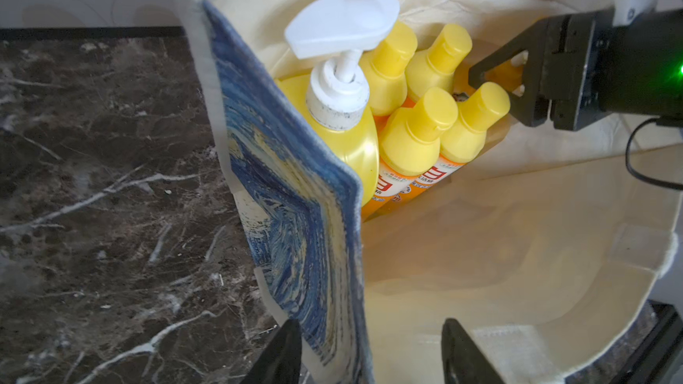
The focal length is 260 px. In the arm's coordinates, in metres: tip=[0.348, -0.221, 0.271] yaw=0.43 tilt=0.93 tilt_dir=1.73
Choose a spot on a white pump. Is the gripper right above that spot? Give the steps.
White pump: at (343, 24)
Spot straight below the gripper: (299, 315)
Gap right in the image ≈ -0.021 m (as if seen from straight overhead; perspective puts the point's pixel right of the landing spot)
Gap up in the image ≈ 0.104 m
Image right, in the arm's axes = (cos(yaw), sin(yaw)) = (cos(0.43), sin(0.43)) = (0.909, 0.417)
Image up, in the arm's axes = (-sin(yaw), cos(yaw)) = (-0.417, 0.909)
Move = gap right × image right + gap up × image up = -0.021 × (0.909, 0.417) + 0.104 × (-0.417, 0.909) = (-0.062, 0.086) m
Target = tip + move = (0.348, -0.221) + (-0.062, 0.086) = (0.286, -0.135) m
Distance to move = √((-0.062)² + 0.086²) = 0.106 m
Lined up (within 0.02 m)? 0.106 ≥ 0.02, so no
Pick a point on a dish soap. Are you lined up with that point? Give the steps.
Dish soap: at (385, 61)
Spot straight below the gripper: (299, 315)
Gap right in the image ≈ 0.022 m
Gap up in the image ≈ 0.158 m
Image right, in the arm's axes = (cos(yaw), sin(yaw)) = (cos(0.43), sin(0.43)) = (0.909, 0.417)
Image up, in the arm's axes = (-sin(yaw), cos(yaw)) = (-0.417, 0.909)
Move = gap right × image right + gap up × image up = 0.022 × (0.909, 0.417) + 0.158 × (-0.417, 0.909) = (-0.046, 0.153) m
Target = tip + move = (0.348, -0.221) + (-0.046, 0.153) = (0.302, -0.068) m
Distance to move = √((-0.046)² + 0.153²) = 0.160 m
Lined up (within 0.02 m)? 0.160 ≥ 0.02, so no
